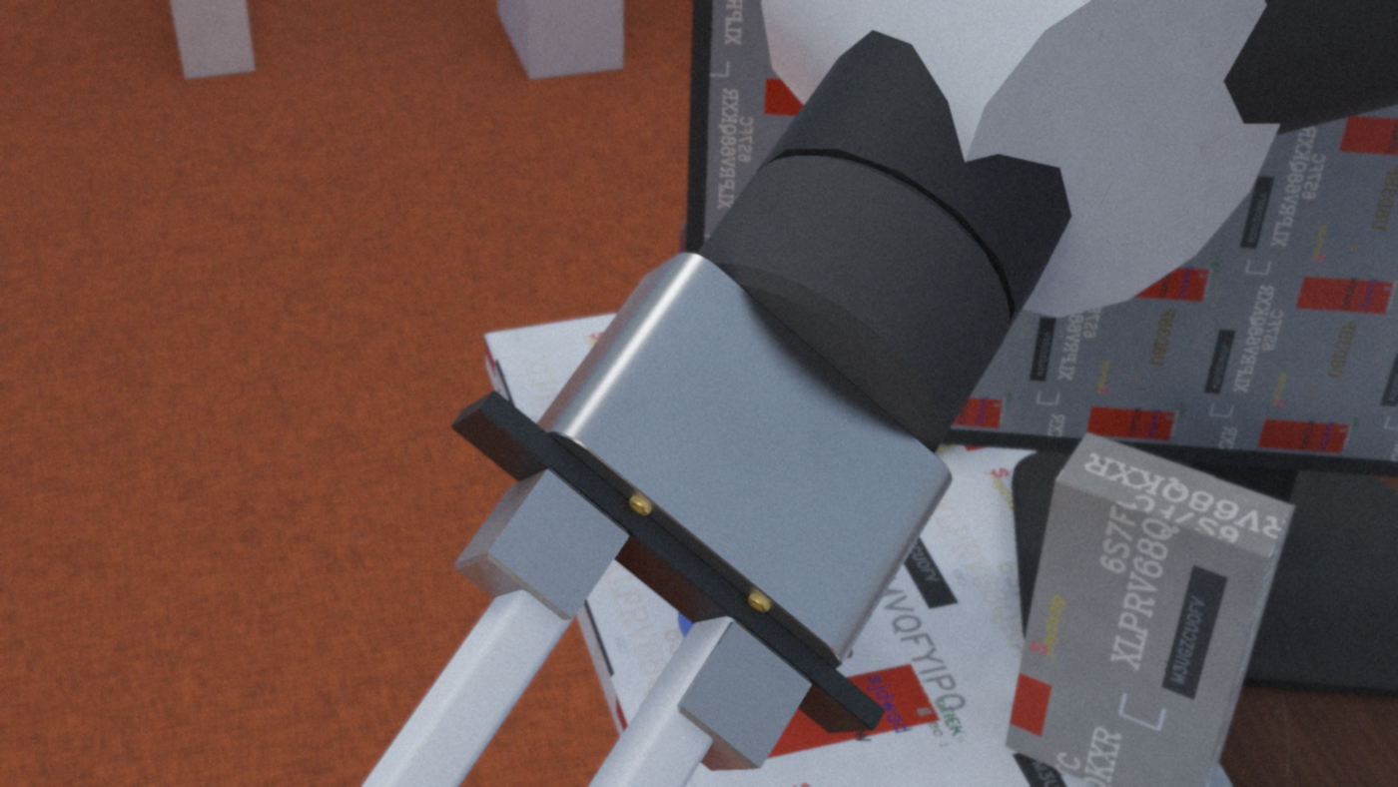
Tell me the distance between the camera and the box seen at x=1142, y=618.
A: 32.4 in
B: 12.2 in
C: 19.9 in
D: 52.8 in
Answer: A
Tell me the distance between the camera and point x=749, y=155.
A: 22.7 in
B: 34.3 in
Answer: B
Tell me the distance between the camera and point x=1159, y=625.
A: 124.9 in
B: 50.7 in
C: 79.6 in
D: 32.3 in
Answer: D
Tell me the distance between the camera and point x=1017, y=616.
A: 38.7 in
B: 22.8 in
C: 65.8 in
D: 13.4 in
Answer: A
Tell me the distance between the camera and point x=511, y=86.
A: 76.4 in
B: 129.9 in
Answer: B
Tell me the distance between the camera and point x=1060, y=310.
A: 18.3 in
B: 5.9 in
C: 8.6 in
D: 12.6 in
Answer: A
